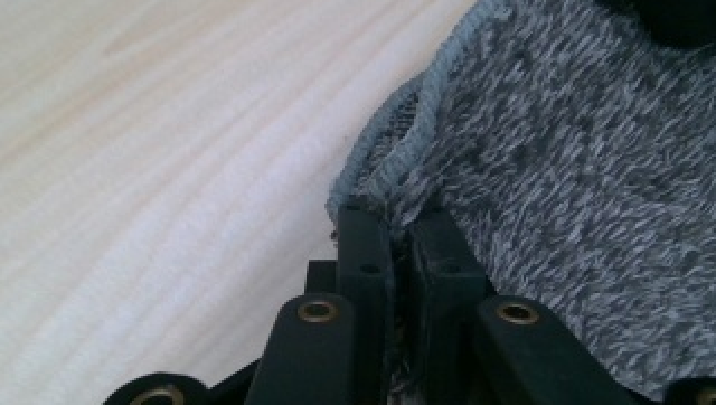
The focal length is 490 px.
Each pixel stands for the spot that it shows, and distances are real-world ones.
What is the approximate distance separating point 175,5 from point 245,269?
110 mm

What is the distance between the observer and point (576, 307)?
119 mm

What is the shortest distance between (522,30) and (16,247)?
0.521ft

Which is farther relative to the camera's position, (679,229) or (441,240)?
(679,229)

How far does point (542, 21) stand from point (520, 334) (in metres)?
0.094

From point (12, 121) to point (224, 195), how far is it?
8.0 cm

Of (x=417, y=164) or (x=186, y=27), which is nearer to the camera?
(x=417, y=164)

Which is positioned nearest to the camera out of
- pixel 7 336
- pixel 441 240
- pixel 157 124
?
pixel 441 240

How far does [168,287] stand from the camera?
0.142 m

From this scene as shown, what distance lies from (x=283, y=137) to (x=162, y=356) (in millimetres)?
78

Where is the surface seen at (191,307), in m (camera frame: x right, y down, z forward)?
(-0.049, 0.031, 0.140)

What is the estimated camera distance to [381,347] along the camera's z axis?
8.0 cm

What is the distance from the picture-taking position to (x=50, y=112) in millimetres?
165

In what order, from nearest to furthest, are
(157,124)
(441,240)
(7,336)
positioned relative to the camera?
(441,240) < (7,336) < (157,124)

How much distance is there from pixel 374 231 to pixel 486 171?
32 millimetres

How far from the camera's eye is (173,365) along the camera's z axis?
5.25 inches

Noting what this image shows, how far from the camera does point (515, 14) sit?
11.0 cm

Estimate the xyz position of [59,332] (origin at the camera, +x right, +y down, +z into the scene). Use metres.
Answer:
(-0.086, 0.037, 0.136)

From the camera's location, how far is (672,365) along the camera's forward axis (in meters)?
0.117

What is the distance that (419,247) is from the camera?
0.086m

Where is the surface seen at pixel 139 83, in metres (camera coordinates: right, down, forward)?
(-0.077, -0.042, 0.171)

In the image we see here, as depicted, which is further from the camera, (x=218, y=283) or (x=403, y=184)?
(x=218, y=283)

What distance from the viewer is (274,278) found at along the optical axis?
0.473ft
